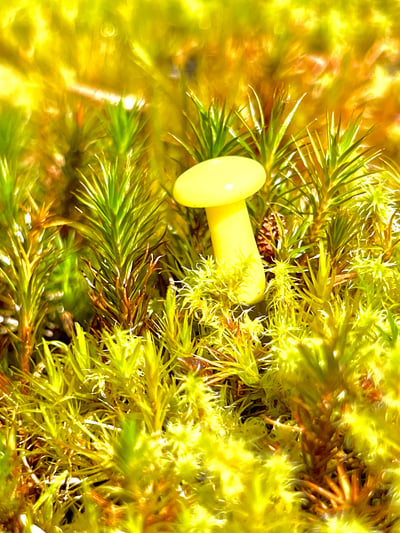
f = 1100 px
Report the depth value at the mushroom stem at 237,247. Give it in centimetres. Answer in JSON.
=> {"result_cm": 23.4}
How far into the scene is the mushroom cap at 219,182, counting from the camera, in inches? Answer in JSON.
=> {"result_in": 8.8}
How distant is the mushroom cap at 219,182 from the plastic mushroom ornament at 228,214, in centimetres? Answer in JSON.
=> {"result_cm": 1.1}
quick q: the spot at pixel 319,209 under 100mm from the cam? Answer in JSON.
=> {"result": false}
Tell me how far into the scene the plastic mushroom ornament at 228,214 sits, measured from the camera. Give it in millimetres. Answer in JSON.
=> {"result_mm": 232}
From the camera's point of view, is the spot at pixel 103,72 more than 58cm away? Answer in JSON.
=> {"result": false}
